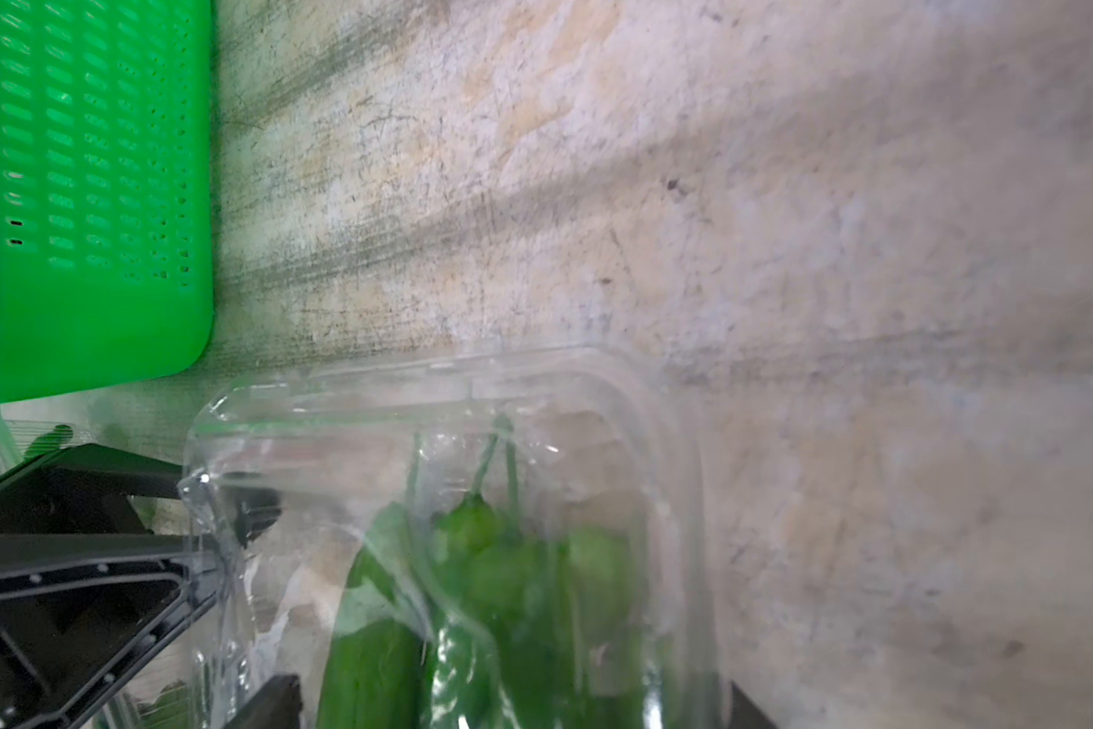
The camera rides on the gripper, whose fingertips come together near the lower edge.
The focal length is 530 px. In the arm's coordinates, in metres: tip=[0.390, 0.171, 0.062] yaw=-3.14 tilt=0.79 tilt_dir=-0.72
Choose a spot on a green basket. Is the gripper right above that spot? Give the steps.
Green basket: pixel (39, 69)
Where the gripper would land: (499, 714)
Offset right in the image ≈ -0.191 m
Offset up in the image ≈ 0.168 m
Image right, in the arm's axes = (cos(yaw), sin(yaw)) = (cos(-3.14), sin(-3.14)) = (-1.000, -0.002)
Image up, in the arm's axes = (-sin(yaw), cos(yaw)) = (0.002, -1.000)
Move = offset right * image right + offset up * image up = -0.191 * (-1.000, -0.002) + 0.168 * (0.002, -1.000) = (0.191, -0.168) m
New position = tip + move = (0.390, 0.171) + (0.191, -0.168) = (0.581, 0.003) m
Distance to move = sqrt(0.191^2 + (-0.168)^2) = 0.254 m
Lined up (within 0.02 m)? 0.254 >= 0.02, so no
